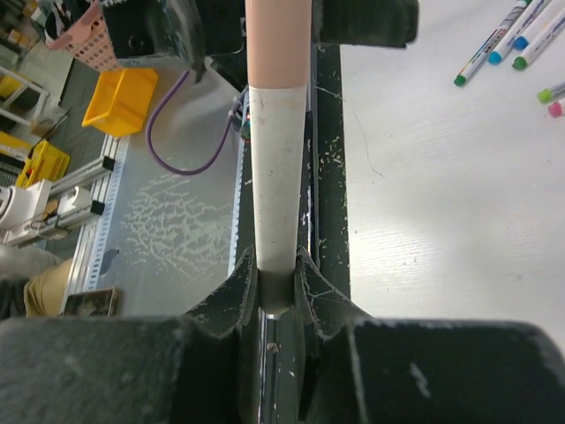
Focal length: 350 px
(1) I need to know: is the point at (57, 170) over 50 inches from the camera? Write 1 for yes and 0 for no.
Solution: 1
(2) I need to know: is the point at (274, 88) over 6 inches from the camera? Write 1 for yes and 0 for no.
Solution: 0
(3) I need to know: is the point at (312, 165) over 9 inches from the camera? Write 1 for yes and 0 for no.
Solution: 1
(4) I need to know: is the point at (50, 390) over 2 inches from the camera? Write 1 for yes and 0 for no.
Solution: 0
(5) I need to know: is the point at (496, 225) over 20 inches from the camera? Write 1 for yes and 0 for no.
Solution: 0
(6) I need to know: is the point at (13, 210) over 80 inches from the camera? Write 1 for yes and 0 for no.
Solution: 0
